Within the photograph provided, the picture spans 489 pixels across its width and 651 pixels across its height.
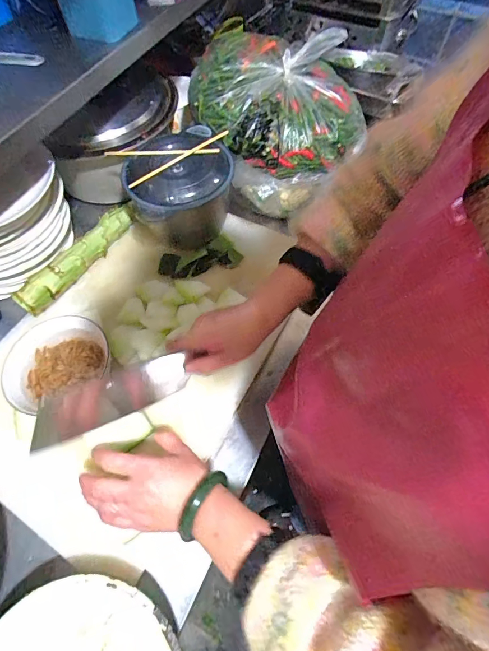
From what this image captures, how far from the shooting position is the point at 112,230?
664 mm

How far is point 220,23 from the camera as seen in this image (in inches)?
32.71

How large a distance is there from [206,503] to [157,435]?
120mm

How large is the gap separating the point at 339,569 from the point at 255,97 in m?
0.667

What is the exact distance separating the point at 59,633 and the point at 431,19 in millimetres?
2637

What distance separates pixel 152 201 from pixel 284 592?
50.6 cm

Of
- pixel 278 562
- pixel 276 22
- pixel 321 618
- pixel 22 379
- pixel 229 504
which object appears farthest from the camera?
pixel 276 22

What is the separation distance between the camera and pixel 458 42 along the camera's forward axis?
1.928 m

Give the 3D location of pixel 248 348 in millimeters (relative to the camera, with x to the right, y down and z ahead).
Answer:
(3, 25, 435)

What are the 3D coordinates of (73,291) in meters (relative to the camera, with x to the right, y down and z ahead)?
(-0.314, -0.063, 0.649)

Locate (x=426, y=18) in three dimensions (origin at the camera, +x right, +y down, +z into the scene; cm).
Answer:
(92.5, -156.8, 179.5)

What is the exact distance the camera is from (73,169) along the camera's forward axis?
0.643 metres

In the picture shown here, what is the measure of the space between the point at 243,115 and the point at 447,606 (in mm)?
668

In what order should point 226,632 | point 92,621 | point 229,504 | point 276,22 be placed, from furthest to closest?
point 226,632 → point 276,22 → point 92,621 → point 229,504

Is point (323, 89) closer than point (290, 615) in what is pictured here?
No

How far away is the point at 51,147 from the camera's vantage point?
57.3cm

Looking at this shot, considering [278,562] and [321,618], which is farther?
[278,562]

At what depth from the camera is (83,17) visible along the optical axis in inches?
21.35

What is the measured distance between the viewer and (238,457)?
53.9 centimetres

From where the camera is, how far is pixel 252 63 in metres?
0.627

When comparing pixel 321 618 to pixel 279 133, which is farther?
pixel 279 133

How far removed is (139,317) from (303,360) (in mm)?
323

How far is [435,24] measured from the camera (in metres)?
1.827
